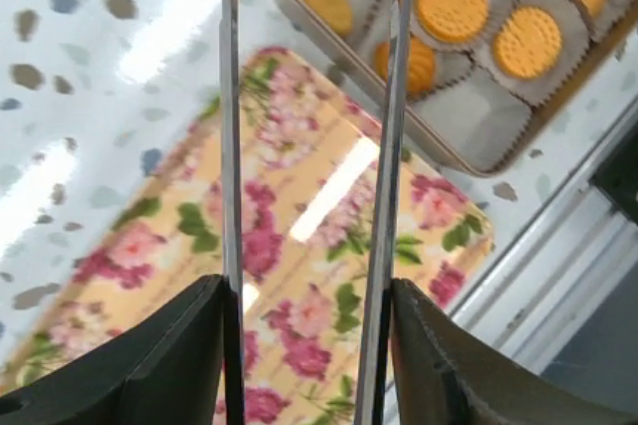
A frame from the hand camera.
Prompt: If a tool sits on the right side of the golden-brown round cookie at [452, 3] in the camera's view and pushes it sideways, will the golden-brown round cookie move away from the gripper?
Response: no

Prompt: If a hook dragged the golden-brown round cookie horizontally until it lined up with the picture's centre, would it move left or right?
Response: left

